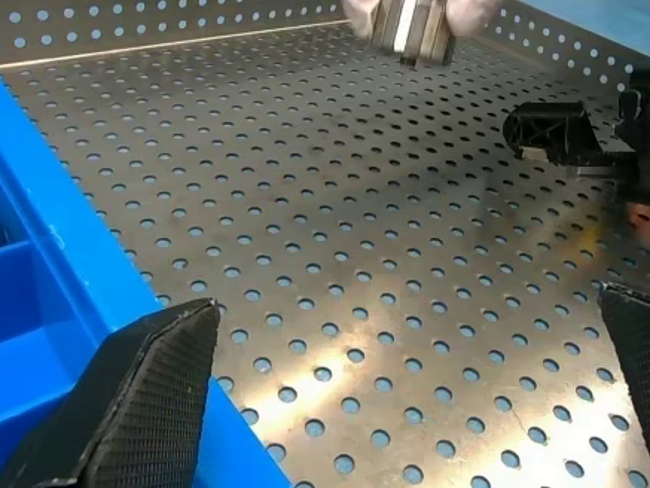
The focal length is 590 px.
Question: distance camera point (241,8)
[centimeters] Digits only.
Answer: 43.0

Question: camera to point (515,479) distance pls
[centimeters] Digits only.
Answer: 19.0

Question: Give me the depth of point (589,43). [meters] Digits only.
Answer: 0.465

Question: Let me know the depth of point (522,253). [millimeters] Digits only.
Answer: 283

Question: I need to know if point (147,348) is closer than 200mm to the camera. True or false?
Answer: True

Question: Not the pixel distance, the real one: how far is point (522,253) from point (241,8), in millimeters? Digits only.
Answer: 280

